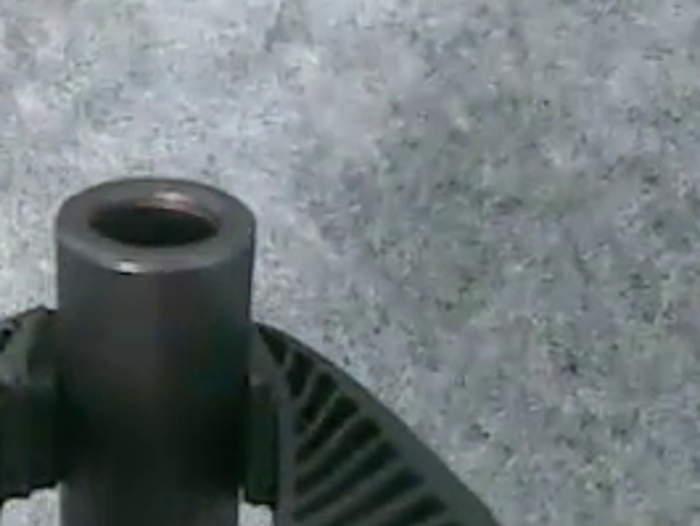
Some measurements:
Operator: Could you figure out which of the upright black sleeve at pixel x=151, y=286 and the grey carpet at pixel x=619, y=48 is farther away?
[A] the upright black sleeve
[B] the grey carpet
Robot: B
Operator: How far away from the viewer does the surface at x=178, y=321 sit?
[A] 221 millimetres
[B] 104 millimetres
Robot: B
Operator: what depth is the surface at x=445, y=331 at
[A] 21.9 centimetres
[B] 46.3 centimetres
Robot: A
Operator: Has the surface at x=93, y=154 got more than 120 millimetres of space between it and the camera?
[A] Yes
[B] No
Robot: A
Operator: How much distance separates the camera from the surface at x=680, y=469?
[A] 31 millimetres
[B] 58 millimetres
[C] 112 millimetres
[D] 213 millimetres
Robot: D
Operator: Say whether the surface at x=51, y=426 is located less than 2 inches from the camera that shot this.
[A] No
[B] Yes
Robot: A
